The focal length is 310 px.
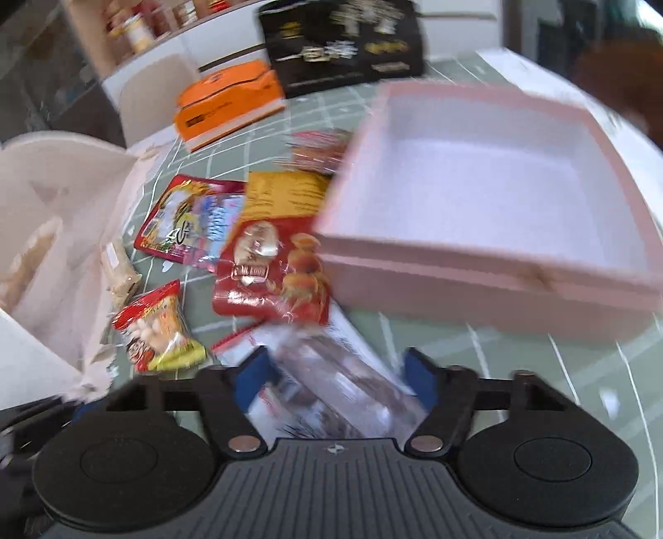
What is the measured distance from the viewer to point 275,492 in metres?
0.043

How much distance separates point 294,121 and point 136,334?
31.1 cm

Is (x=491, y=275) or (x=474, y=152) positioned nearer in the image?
(x=491, y=275)

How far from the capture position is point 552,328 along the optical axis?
153 mm

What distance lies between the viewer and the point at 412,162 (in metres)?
0.266

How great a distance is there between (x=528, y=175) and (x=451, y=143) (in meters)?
0.085

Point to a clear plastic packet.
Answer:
(340, 381)

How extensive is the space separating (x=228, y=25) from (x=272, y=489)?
1.282m

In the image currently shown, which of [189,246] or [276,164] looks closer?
[189,246]

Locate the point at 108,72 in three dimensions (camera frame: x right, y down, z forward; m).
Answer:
(-0.938, -0.864, 0.792)

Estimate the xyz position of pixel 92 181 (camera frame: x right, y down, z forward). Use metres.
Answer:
(-0.456, -0.187, 0.427)

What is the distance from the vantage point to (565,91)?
31.0cm

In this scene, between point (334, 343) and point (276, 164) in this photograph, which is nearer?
point (334, 343)

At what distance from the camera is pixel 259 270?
18.5 cm

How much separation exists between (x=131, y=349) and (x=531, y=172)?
1.245 ft

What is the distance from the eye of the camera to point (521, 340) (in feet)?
0.536

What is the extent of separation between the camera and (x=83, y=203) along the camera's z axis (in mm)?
439

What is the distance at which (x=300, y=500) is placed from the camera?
0.042 metres
